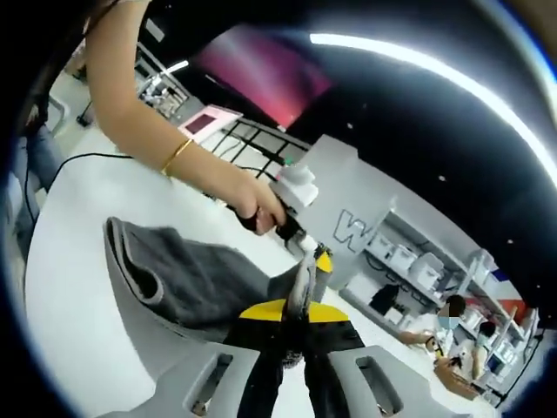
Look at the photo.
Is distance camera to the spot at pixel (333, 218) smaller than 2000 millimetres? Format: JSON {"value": false}
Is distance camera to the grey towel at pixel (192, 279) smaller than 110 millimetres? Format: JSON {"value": false}
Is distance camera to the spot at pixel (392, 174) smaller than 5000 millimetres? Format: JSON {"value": true}
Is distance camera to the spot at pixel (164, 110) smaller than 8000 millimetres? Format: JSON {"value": true}
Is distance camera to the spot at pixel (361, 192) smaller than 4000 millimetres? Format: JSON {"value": true}
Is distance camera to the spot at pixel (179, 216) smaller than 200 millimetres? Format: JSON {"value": false}
